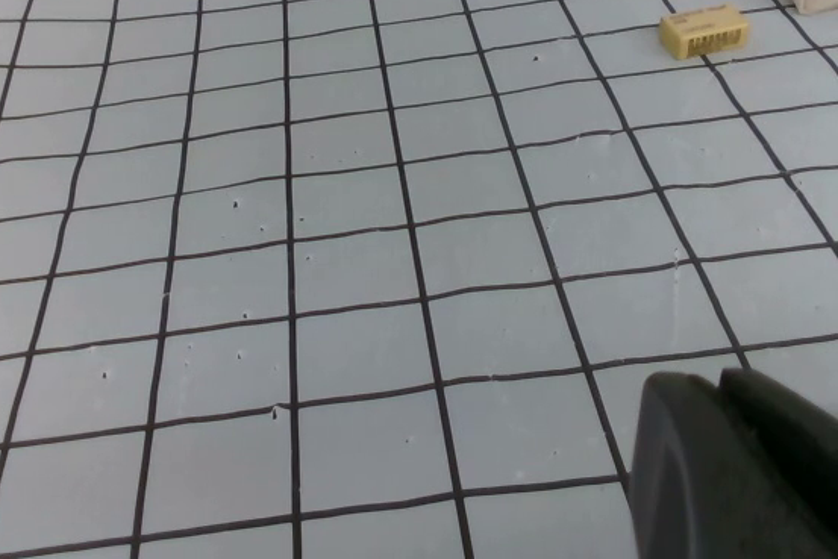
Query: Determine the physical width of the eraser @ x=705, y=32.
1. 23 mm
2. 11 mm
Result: 1
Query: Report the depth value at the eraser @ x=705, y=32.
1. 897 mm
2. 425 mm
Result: 2
